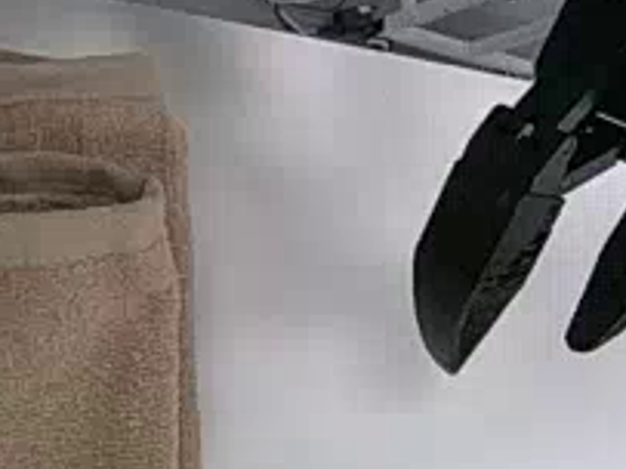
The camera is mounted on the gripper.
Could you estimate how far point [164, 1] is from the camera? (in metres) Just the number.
1.169
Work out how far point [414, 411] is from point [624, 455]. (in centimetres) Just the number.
20.2
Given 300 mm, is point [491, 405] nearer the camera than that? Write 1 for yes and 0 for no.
0
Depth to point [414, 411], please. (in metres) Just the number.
0.383
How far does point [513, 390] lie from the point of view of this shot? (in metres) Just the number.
0.435
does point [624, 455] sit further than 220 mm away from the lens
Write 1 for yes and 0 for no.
1
